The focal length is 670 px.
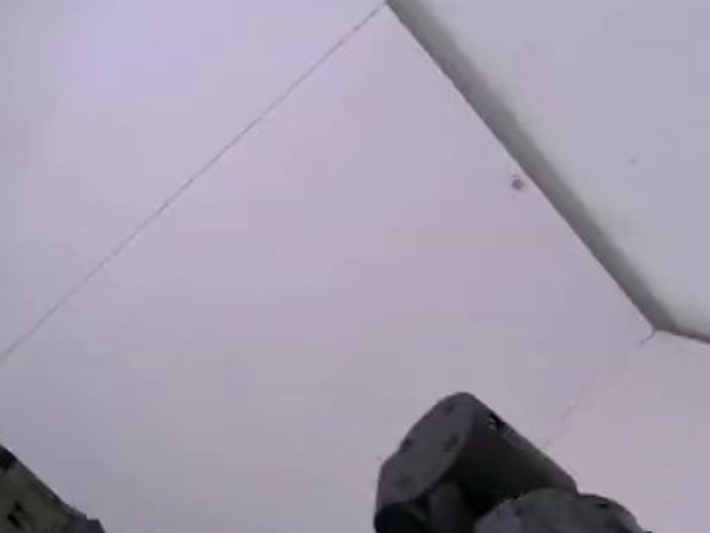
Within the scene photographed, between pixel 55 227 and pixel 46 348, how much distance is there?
0.520 ft

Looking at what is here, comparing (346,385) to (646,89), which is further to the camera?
(346,385)

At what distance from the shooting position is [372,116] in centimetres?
89.3

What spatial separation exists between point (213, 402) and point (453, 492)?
2.197 ft

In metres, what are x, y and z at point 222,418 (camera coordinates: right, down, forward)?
(-0.180, 0.205, 0.888)

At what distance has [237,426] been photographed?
2.927 ft

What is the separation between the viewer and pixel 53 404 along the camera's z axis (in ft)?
2.785

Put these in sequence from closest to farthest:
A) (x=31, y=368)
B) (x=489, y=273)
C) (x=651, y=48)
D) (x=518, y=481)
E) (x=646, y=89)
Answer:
(x=518, y=481) → (x=651, y=48) → (x=646, y=89) → (x=31, y=368) → (x=489, y=273)

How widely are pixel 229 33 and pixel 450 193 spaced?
1.171 ft

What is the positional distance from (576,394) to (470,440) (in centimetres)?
77.1

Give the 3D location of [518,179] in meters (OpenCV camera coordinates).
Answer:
(0.221, -0.118, 0.935)

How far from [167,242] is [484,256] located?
429 mm

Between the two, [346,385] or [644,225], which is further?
[346,385]

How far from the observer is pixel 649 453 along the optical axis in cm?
80.7

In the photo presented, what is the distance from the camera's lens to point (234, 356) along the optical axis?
88.4cm

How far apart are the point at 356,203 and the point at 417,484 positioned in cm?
64.9

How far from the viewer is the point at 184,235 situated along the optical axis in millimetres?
860

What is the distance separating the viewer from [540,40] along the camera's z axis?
75.0 cm

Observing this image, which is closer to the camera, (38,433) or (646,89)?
(646,89)

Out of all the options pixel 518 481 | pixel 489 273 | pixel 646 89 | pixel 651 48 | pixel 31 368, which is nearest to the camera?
pixel 518 481

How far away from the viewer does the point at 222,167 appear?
0.862 metres

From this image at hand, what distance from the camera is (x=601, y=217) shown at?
92.5 cm

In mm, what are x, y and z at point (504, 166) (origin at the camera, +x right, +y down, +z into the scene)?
(203, -136, 934)
